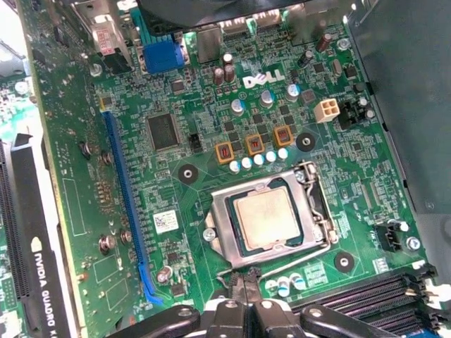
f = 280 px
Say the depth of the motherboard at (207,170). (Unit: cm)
16.8 centimeters from the camera.
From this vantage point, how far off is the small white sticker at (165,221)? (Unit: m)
That's 0.164 meters.
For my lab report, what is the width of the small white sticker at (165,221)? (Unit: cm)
1.3 centimeters wide.
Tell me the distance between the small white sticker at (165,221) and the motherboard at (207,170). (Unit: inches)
The distance is about 1.5 inches.
